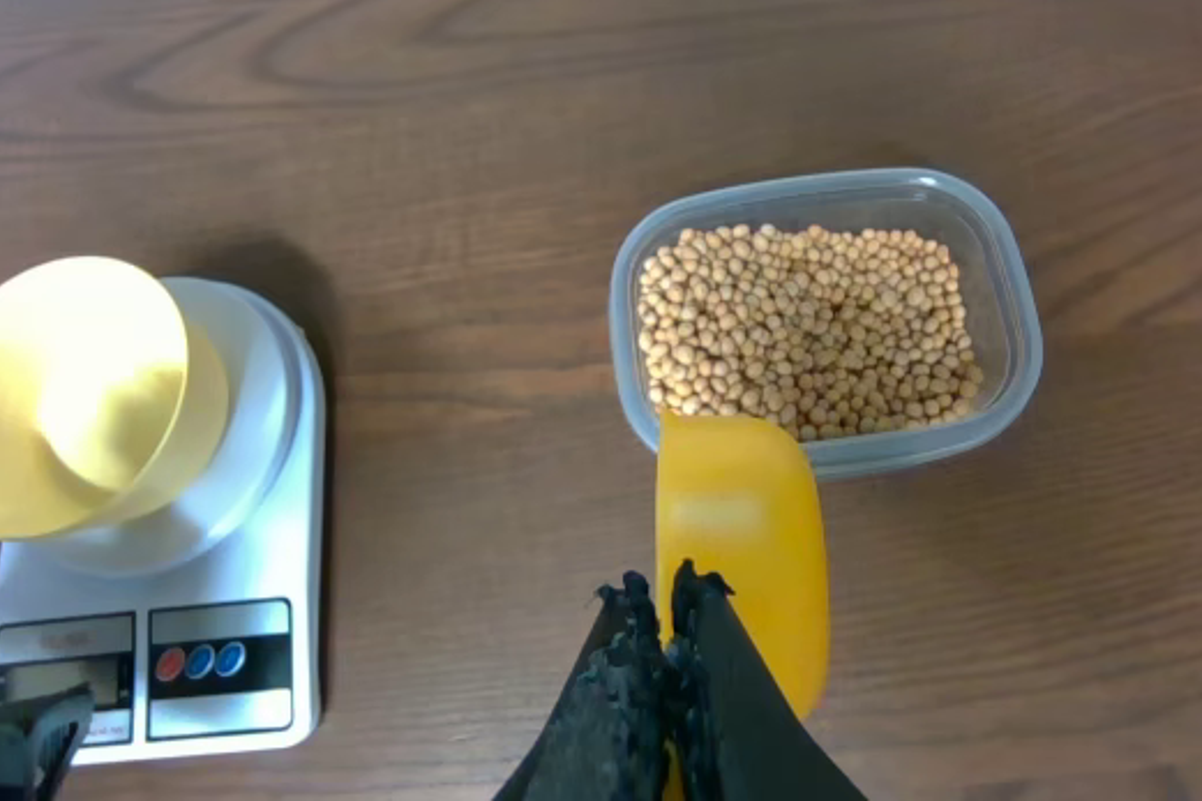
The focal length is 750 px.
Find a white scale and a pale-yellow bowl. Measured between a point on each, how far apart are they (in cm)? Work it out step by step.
White scale: pixel (155, 608), depth ~ 33.1 cm
Pale-yellow bowl: pixel (74, 395), depth ~ 33.9 cm
Difference across the image ~ 10.4 cm
Depth difference = 33.9 - 33.1 = 0.8 cm
Total distance = sqrt(difference across the image**2 + depth difference**2) = sqrt(10.4**2 + 0.8**2) = 10.4 cm
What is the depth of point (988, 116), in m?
0.39
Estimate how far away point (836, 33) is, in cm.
41.8
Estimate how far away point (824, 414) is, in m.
0.29
